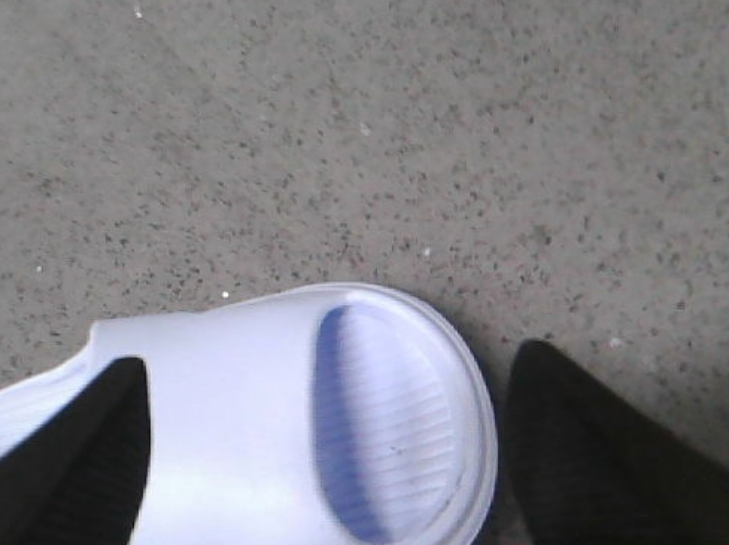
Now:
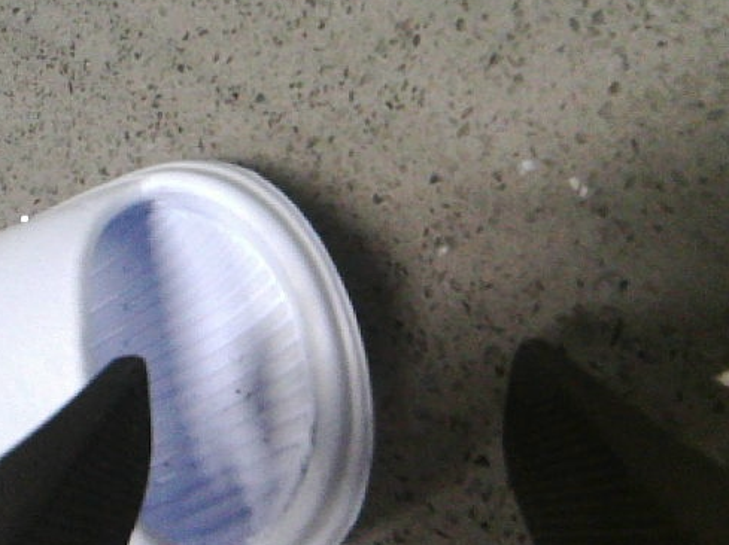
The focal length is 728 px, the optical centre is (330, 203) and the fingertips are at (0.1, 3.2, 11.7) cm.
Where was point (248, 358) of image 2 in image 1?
[404, 426]
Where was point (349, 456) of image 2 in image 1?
[477, 500]
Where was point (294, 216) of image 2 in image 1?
[458, 339]
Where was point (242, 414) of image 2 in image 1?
[393, 463]
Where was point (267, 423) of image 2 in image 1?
[414, 472]
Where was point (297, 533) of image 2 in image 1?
[433, 544]
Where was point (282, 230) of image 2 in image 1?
[450, 346]
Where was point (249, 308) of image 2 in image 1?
[411, 393]
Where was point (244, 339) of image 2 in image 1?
[403, 413]
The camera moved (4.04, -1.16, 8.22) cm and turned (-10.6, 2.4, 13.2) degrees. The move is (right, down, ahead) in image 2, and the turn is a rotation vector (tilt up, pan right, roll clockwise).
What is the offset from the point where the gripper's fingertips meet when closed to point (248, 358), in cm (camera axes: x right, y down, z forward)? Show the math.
Same point in image 1: (404, 426)
Lens distortion: small
Without the rotation = (404, 426) rotated by (10.6, -2.4, -13.2) degrees = (403, 267)
Disparity in x = 403 − 248 = 155 px
Pixels from centre = 403 − 330 = 73 px
Depth = (focal length × move right − pixels from centre × move ahead) / disparity = (728 × 4.04 − 73 × 8.22) / 155 = (2941.12 − 600.06) / 155 = 2341.06 / 155 = 15.1 cm
Right of the camera = (x − centre x) × depth / focal length = (248 − 330) × 15.1 / 728 = -1.7 cm
Down from the camera = (y − centre y) × depth / focal length = (358 − 203) × 15.1 / 728 = 3.2 cm
From the fingertips = (right, down, depth) − fingertips = (-1.7, 3.2, 15.1) − (0.1, 3.2, 11.7) = (-1.8, 0.0, 3.4) cm
Would the fingertips close on that exact spot? no
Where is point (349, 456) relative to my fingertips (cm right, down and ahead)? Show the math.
Same point in image 1: (477, 500)
Lens distortion: small
Without the rotation = (477, 500) rotated by (10.6, -2.4, -13.2) degrees = (484, 317)
Disparity in y = 317 − 456 = -139 px
Pixels from centre = 317 − 203 = 114 px
Depth = (focal length × move down − pixels from centre × move ahead) / disparity = (728 × (-1.16) − 114 × 8.22) / (-139) = (-844.48 − 937.08) / (-139) = -1781.56 / (-139) = 12.8 cm
Right of the camera = (x − centre x) × depth / focal length = (349 − 330) × 12.8 / 728 = 0.3 cm
Down from the camera = (y − centre y) × depth / focal length = (456 − 203) × 12.8 / 728 = 4.4 cm
From the fingertips = (right, down, depth) − fingertips = (0.3, 4.4, 12.8) − (0.1, 3.2, 11.7) = (0.2, 1.2, 1.1) cm
Would the fingertips close on that exact spot? maybe
